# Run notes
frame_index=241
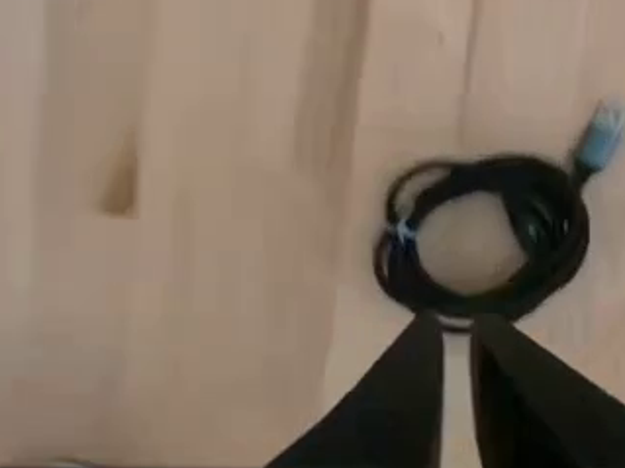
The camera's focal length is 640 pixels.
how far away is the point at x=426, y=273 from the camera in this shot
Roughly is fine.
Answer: Close to 26 cm.
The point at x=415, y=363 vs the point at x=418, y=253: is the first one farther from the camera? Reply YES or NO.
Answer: NO.
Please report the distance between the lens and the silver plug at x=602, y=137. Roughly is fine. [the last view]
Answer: Estimated at 25 cm.
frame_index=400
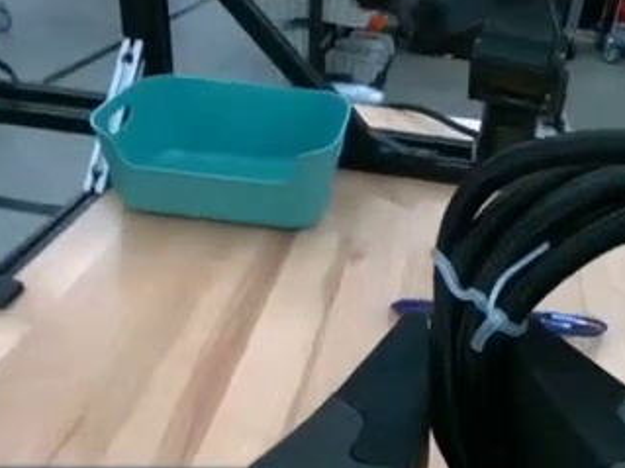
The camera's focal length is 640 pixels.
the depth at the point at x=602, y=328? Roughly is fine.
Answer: Depth: 42 cm.
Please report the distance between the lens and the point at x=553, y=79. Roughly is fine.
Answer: 55 cm from the camera.
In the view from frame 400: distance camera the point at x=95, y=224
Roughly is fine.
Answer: It's about 53 cm away.
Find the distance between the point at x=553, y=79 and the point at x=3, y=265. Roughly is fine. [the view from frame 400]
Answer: About 47 cm, straight-line.
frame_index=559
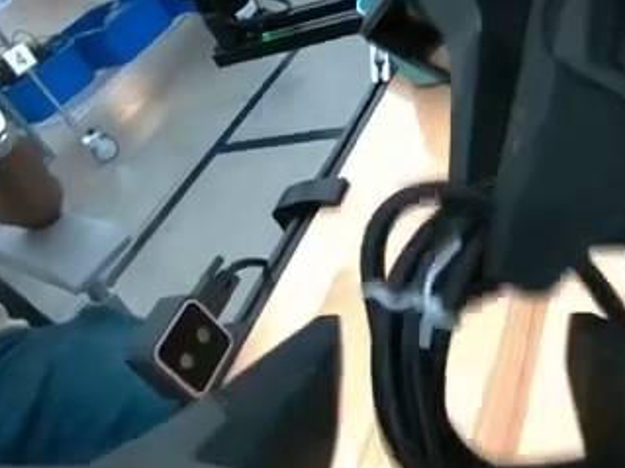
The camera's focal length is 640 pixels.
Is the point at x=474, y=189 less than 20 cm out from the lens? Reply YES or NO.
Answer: YES.
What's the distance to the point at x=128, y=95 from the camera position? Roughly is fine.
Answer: The camera is 327 cm from the point at x=128, y=95.
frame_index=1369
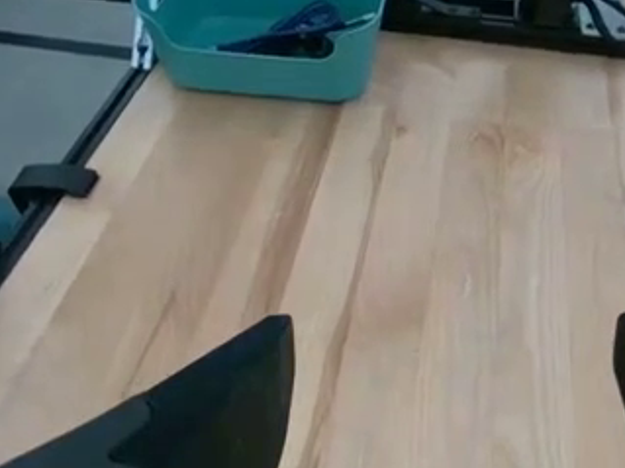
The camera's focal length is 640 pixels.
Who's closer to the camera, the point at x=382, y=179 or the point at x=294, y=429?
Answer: The point at x=294, y=429, by the look of it.
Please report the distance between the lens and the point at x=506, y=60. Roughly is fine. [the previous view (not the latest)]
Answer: Looks like 10 cm.
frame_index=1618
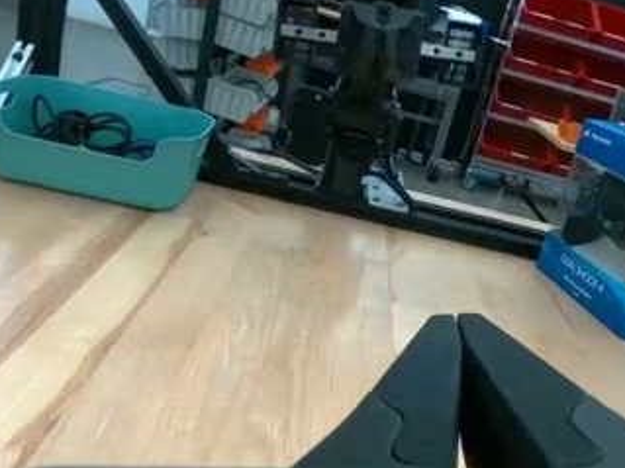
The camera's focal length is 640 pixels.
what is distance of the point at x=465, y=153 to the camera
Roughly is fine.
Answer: Approximately 408 cm.
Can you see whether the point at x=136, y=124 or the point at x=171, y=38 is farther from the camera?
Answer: the point at x=171, y=38
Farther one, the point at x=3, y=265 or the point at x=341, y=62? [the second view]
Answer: My answer is the point at x=341, y=62.
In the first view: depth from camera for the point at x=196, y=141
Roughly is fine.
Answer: The camera is 27 cm from the point at x=196, y=141.
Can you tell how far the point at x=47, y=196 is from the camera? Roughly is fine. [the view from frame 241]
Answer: Around 28 cm.
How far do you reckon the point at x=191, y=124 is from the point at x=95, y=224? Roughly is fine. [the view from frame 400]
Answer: My estimate is 14 cm.
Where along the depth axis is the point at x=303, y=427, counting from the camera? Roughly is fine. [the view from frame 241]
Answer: Looks like 29 cm.
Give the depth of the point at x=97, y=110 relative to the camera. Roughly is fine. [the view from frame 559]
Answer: The camera is 311 cm from the point at x=97, y=110.
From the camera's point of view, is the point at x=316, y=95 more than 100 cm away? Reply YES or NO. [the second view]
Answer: NO.
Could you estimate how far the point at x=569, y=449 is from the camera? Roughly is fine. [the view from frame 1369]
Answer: 33 cm.
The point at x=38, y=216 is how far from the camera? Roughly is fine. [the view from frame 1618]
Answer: The camera is 55 cm from the point at x=38, y=216.
